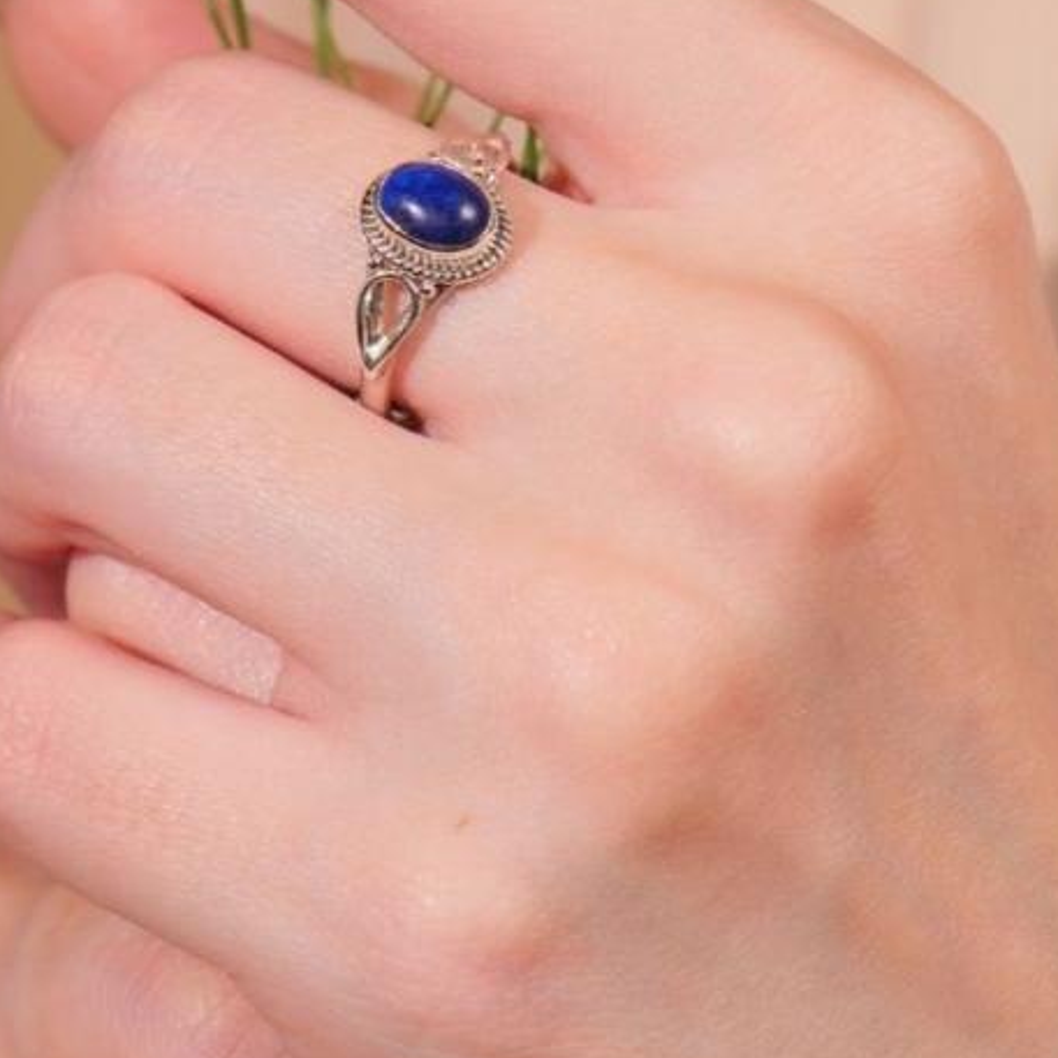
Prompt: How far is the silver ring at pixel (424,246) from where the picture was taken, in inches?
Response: Roughly 8.6 inches

